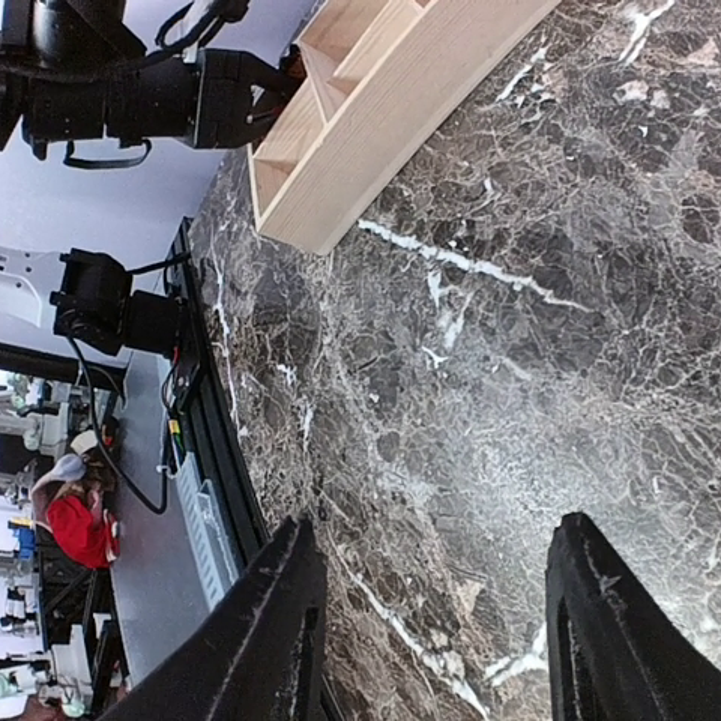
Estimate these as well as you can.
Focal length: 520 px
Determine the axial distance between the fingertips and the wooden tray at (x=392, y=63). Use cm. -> I'd say 22.5 cm.
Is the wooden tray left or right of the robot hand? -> Left, no doubt.
